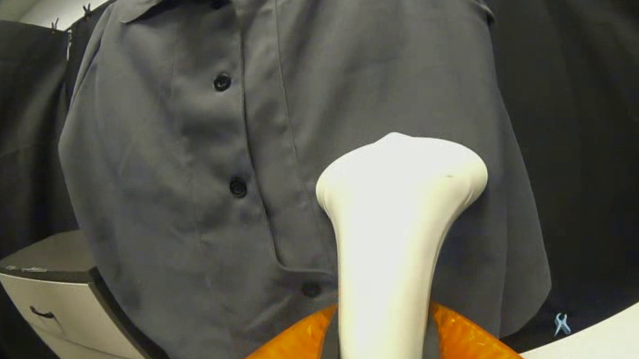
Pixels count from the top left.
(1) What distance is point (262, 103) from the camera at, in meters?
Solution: approx. 0.246m
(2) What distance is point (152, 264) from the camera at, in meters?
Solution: approx. 0.273m
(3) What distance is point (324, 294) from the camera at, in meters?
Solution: approx. 0.251m
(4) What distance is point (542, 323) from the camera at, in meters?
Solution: approx. 0.966m
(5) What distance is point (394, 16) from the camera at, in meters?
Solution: approx. 0.233m
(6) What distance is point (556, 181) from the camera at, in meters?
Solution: approx. 0.818m
